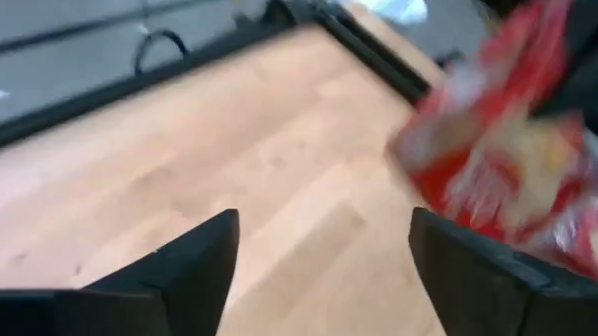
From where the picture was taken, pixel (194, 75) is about 50 centimetres away.
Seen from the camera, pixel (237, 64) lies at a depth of 54 centimetres.
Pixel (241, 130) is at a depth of 47 centimetres.
